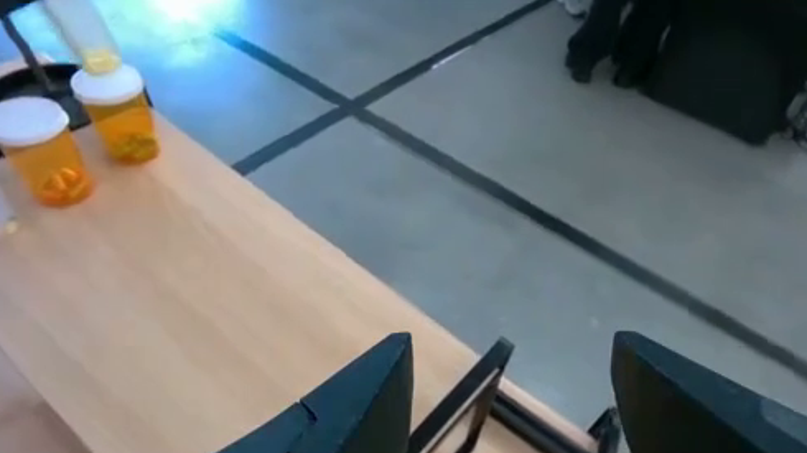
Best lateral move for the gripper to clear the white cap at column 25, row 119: right.
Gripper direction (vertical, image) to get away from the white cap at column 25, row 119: down.
